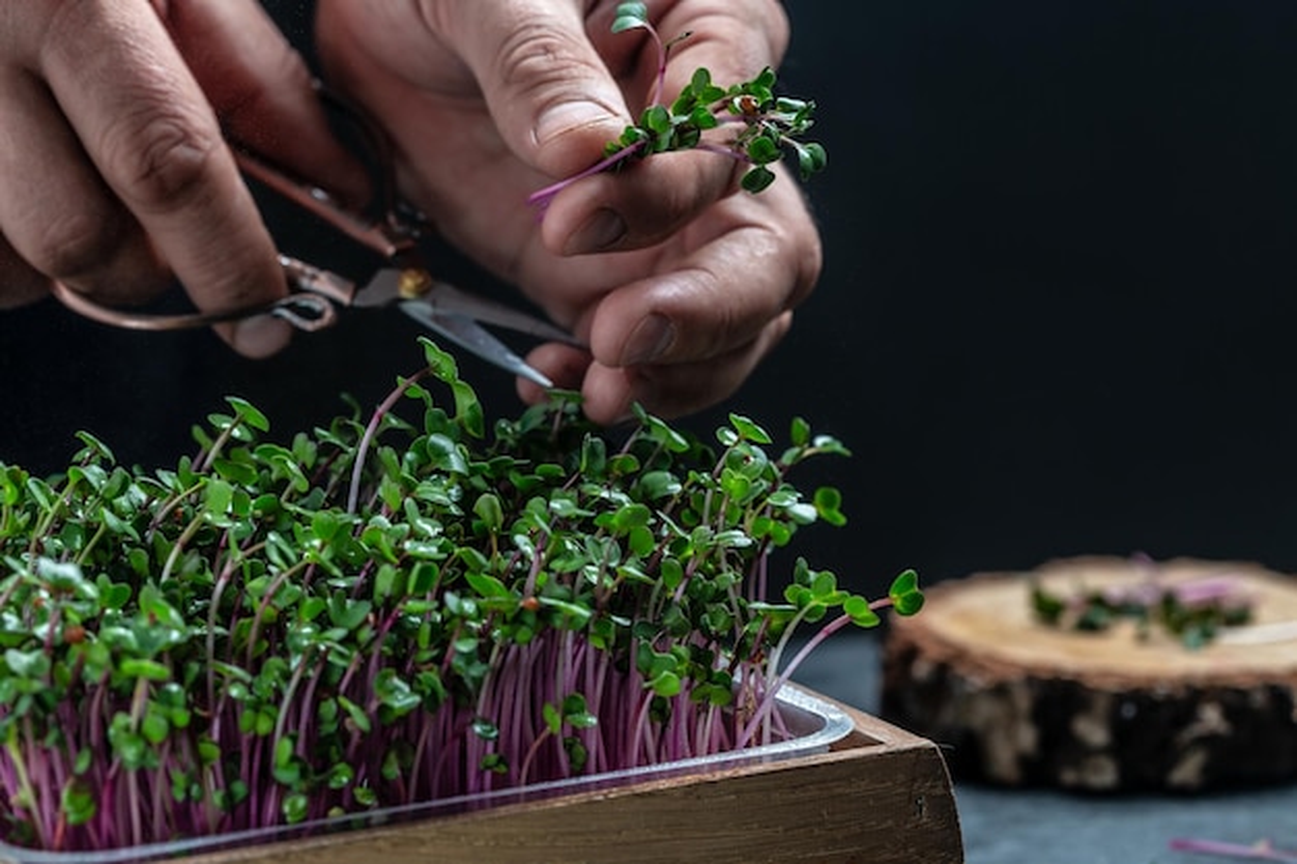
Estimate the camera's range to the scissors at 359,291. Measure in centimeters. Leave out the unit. 48.4
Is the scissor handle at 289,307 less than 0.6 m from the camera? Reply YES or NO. YES
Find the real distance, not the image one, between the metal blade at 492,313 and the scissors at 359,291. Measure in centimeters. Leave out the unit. 2.5
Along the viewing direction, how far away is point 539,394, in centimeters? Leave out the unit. 48.1
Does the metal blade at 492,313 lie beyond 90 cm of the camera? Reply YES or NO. NO
